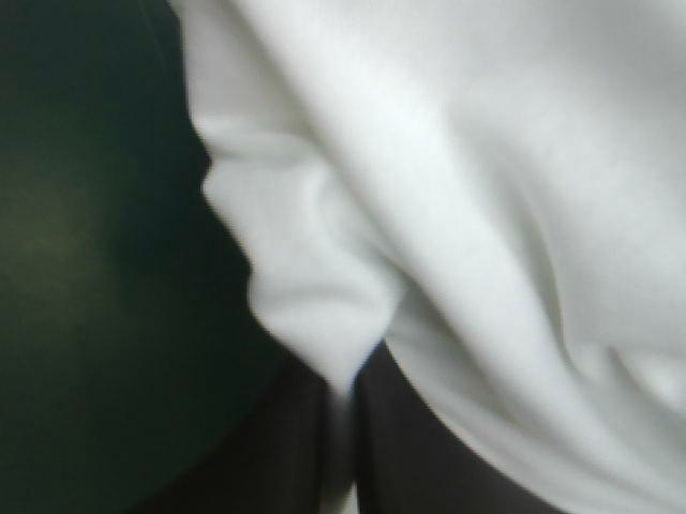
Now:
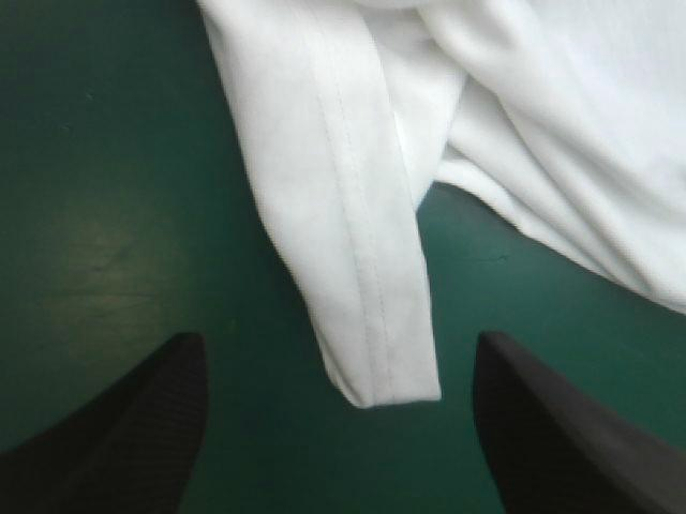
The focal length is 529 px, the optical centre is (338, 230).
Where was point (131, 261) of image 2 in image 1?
out of view
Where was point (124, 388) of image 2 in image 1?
on the gripper
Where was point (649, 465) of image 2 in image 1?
on the gripper
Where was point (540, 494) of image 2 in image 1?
on the gripper
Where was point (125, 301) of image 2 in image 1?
out of view
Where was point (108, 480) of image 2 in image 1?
on the gripper
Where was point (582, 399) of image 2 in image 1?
on the gripper
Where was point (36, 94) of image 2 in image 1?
out of view
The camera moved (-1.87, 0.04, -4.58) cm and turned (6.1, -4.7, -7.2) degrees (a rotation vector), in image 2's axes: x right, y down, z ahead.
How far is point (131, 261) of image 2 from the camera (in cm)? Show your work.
In image 1: out of view, so can't triangulate
Estimated depth ≈ 18.2 cm
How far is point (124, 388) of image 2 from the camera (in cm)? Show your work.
In image 1: it moves with the camera, so can't triangulate
Estimated depth ≈ 9.1 cm
